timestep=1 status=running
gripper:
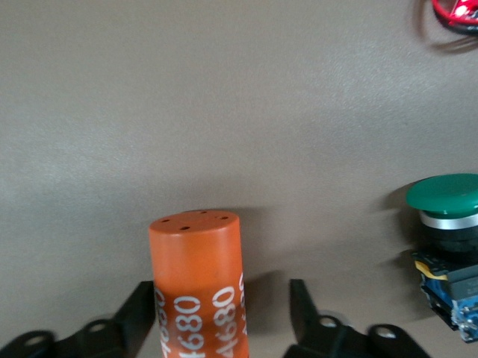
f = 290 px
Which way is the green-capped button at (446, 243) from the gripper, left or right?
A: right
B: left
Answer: A
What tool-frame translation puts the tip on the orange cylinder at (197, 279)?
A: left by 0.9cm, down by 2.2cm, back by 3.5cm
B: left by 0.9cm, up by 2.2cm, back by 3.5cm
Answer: B
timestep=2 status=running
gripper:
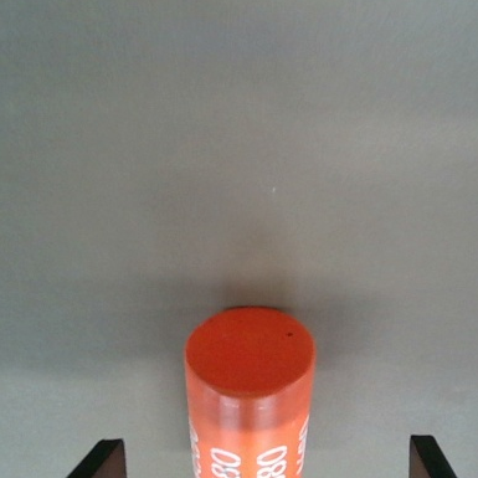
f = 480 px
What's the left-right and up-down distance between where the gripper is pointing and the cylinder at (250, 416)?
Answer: left by 0.6cm, up by 1.3cm
